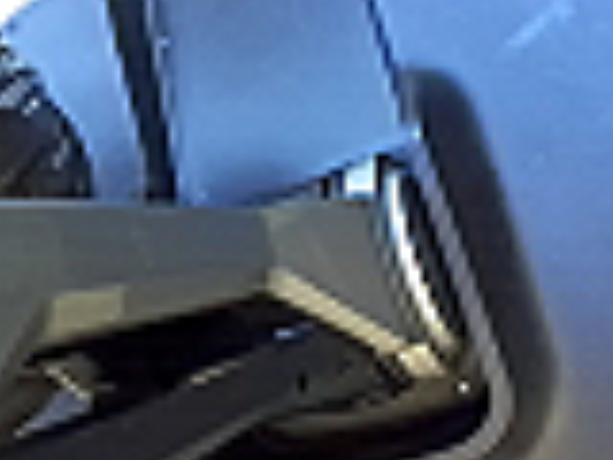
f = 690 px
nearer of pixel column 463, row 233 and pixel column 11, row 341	Pixel column 11, row 341
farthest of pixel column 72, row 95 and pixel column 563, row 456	Pixel column 72, row 95
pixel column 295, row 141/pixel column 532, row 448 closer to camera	Pixel column 532, row 448
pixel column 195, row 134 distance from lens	0.516 m
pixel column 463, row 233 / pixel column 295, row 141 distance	0.142 m
